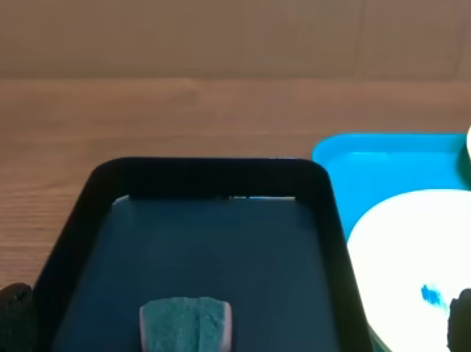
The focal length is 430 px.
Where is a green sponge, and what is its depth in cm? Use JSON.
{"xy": [186, 323], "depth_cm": 23.7}
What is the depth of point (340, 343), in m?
0.26
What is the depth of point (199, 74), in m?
0.61
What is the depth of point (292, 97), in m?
0.55
